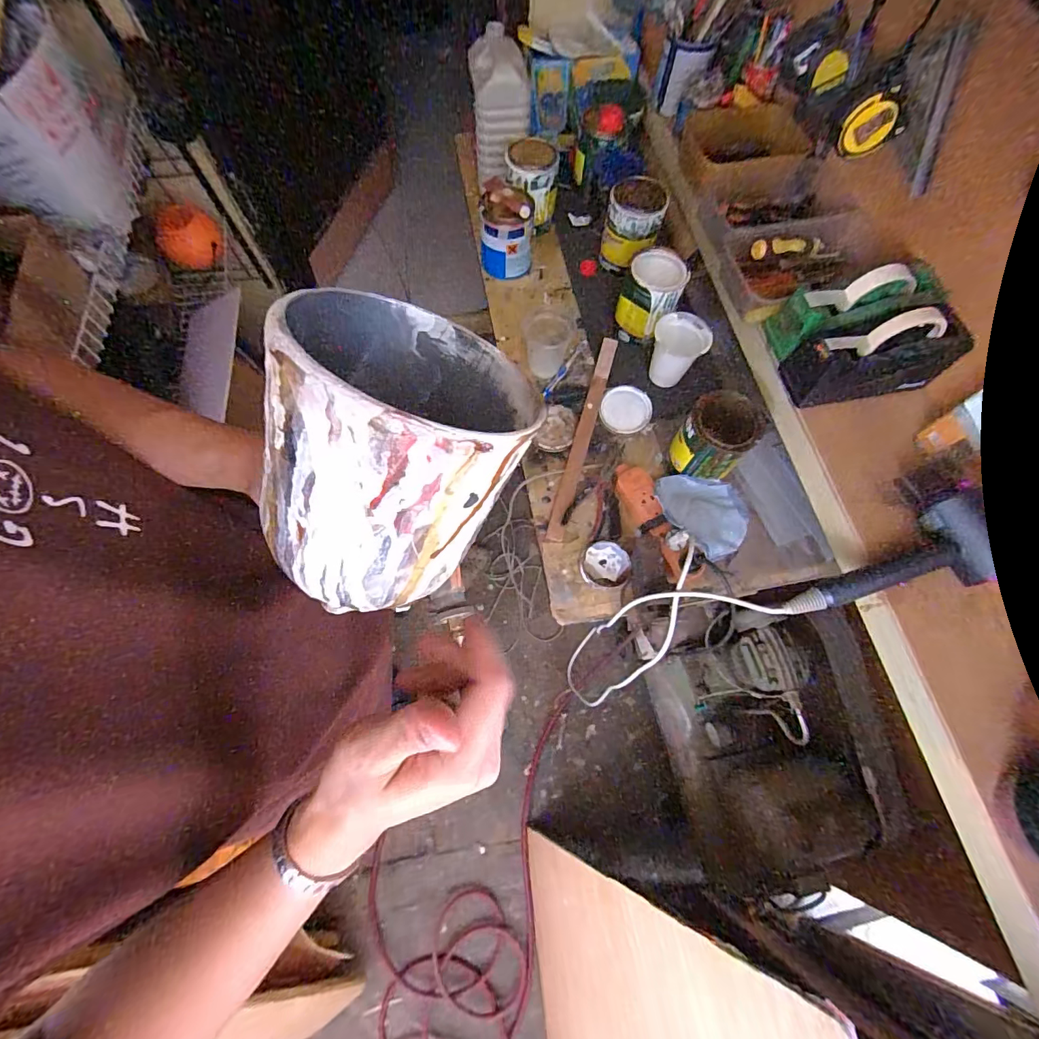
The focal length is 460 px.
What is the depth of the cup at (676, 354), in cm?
79.9
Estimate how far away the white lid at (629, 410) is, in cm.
81.3
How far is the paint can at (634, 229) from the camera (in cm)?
88.5
